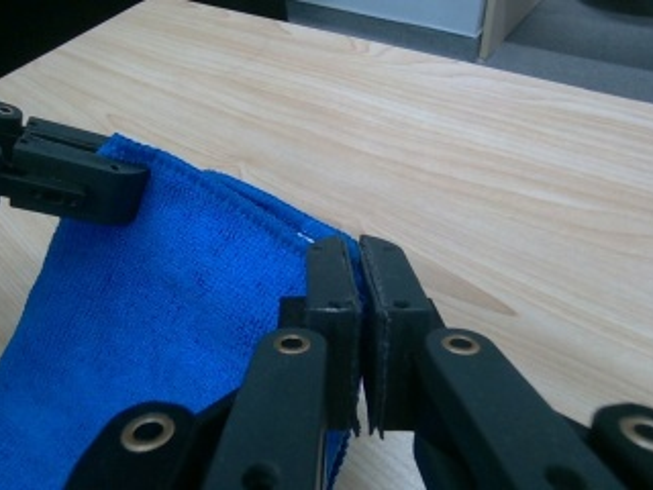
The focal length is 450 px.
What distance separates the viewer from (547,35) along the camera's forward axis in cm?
141.8

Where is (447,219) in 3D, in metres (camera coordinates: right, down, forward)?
(0.065, -0.014, 0.241)

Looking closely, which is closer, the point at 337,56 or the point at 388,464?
the point at 388,464

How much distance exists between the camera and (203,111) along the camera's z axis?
1.097 ft

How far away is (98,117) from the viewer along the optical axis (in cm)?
34.7

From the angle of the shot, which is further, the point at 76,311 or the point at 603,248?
the point at 603,248

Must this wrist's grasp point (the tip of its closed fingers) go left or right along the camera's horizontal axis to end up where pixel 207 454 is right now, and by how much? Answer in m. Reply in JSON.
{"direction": "left", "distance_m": 0.021}

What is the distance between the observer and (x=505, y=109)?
0.970 feet

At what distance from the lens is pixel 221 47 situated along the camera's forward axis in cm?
39.6

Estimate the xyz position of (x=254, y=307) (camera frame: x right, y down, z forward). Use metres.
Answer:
(-0.019, 0.016, 0.116)

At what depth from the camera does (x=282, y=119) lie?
31.6 centimetres

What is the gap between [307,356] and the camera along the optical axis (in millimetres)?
65

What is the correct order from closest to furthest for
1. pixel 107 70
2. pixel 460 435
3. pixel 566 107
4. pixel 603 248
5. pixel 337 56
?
pixel 460 435
pixel 603 248
pixel 566 107
pixel 337 56
pixel 107 70

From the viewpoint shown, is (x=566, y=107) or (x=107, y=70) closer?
(x=566, y=107)

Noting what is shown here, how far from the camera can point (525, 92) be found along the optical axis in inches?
11.99

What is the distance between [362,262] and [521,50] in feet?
5.085

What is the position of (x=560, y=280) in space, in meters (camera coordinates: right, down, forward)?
(0.109, 0.017, 0.210)

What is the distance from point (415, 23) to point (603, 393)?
1.491 m

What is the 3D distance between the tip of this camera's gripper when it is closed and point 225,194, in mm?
53

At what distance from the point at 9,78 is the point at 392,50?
358 millimetres

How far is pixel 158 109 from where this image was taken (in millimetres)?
345

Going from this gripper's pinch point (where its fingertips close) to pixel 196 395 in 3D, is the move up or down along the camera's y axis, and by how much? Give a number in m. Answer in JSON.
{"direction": "down", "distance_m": 0.036}

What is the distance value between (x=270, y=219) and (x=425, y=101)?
22.5 cm

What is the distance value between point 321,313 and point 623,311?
7.06 inches

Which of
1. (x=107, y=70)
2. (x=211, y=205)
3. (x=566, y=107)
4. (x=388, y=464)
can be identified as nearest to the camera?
(x=211, y=205)

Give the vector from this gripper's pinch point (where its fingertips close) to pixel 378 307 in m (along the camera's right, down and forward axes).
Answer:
(0.003, 0.004, -0.036)

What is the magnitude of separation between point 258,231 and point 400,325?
0.064 m
